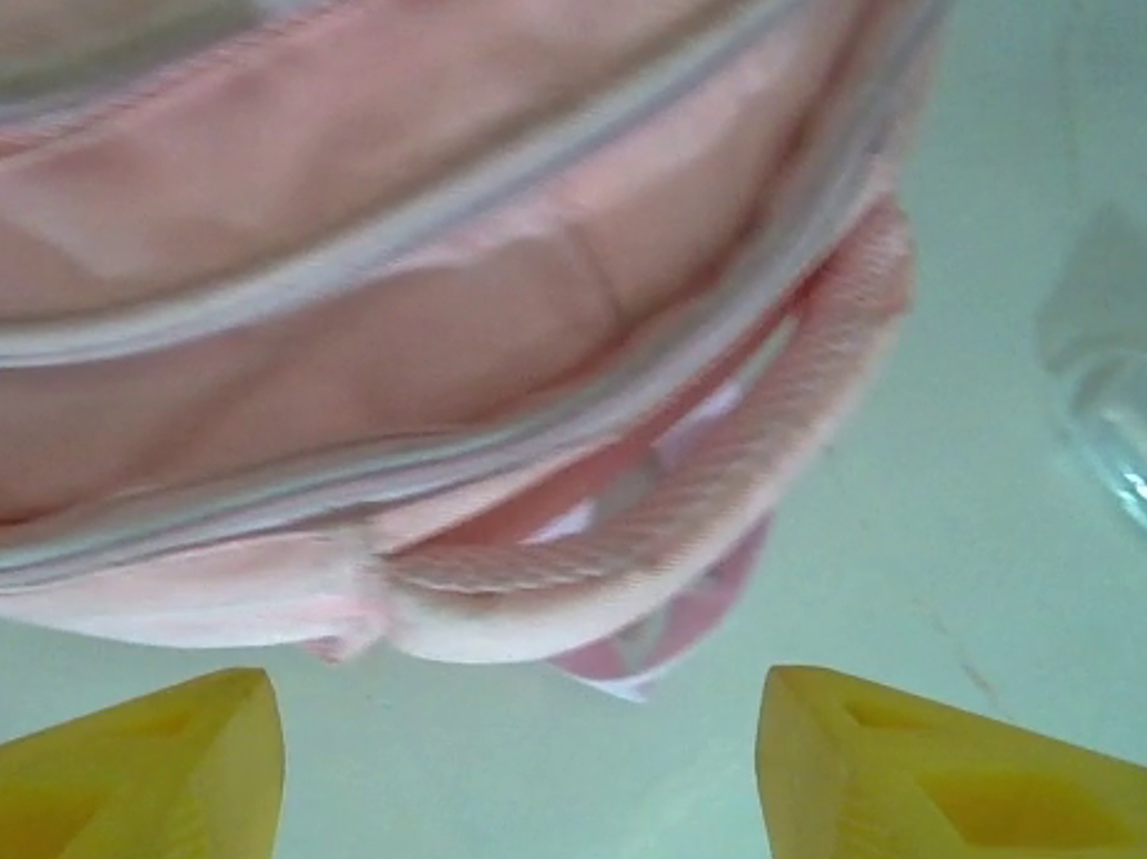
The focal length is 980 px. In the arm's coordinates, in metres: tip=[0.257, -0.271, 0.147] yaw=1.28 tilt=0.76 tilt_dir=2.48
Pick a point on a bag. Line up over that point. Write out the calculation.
Bag: at (299, 202)
Where the gripper would land: (331, 657)
Error right in the image ≈ -0.019 m
Error up in the image ≈ 0.066 m
Image right, in the arm's axes = (cos(yaw), sin(yaw)) = (cos(1.28), sin(1.28)) = (0.287, 0.958)
Image up, in the arm's axes = (-sin(yaw), cos(yaw)) = (-0.958, 0.287)
Move = error right × image right + error up × image up = -0.019 × (0.287, 0.958) + 0.066 × (-0.958, 0.287) = (-0.069, 0.001) m
New position = tip + move = (0.257, -0.271) + (-0.069, 0.001) = (0.188, -0.270) m
Distance to move = √((-0.069)² + 0.001²) = 0.069 m
Lined up to begin with (within 0.02 m)? 0.069 ≥ 0.02, so no
